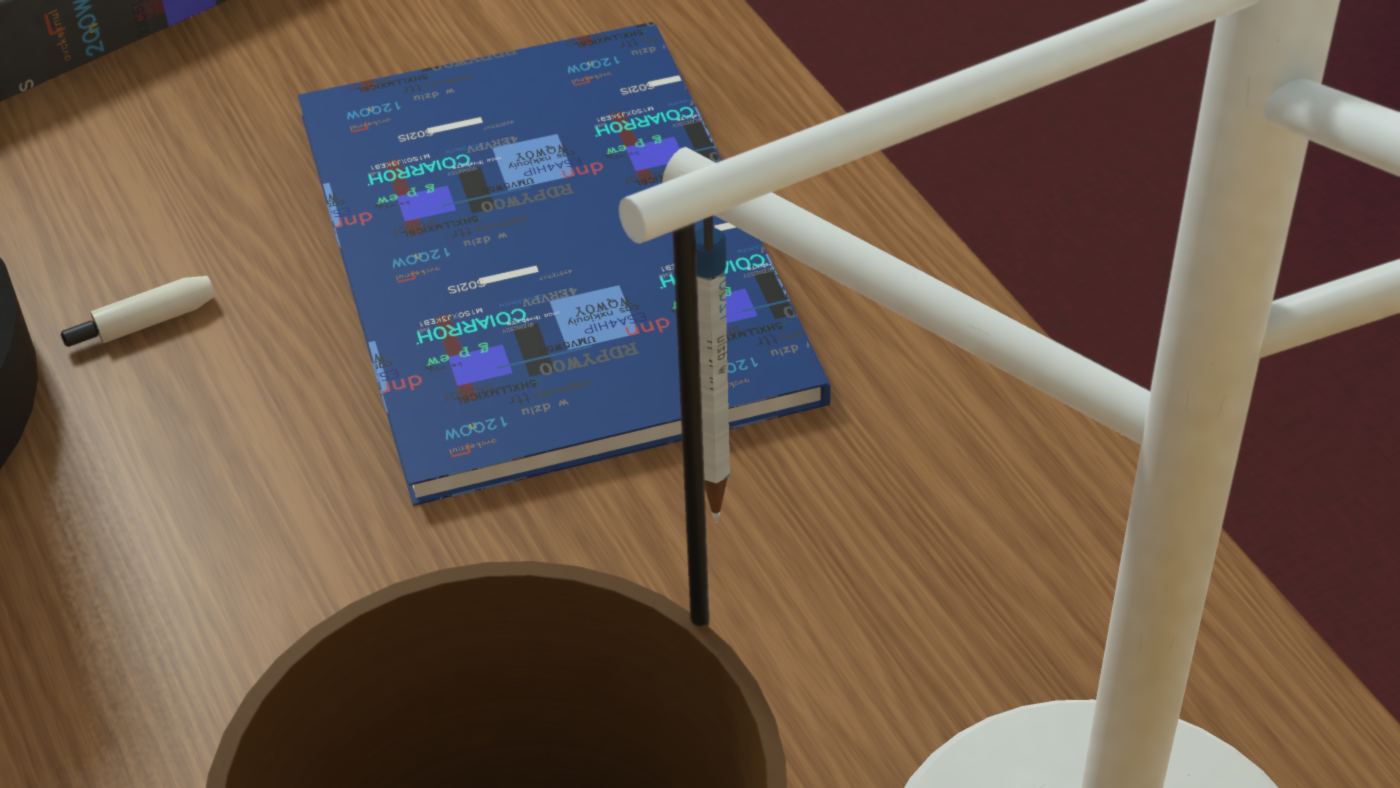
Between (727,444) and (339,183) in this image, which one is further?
(339,183)

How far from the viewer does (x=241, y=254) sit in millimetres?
722

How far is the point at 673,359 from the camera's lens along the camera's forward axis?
67.0 cm

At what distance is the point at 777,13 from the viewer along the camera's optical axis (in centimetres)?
235.5

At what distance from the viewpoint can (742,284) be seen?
2.270ft

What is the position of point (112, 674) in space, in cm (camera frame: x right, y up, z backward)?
(-16.1, -7.7, -60.6)

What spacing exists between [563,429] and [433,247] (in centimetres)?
9.2

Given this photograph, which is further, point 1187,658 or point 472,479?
point 472,479

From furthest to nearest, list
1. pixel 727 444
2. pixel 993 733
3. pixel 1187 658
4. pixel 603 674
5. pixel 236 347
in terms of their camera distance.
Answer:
pixel 236 347 > pixel 993 733 > pixel 727 444 > pixel 1187 658 > pixel 603 674

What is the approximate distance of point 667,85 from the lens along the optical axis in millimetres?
761

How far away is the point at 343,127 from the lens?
75.0 cm

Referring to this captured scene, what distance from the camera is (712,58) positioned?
787 mm

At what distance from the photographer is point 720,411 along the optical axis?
0.52 metres

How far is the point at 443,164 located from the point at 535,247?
0.174 feet

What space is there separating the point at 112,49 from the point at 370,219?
148mm

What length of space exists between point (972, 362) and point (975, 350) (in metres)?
0.24

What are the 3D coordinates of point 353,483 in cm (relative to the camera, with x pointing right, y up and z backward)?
(-10.2, -2.6, -65.2)
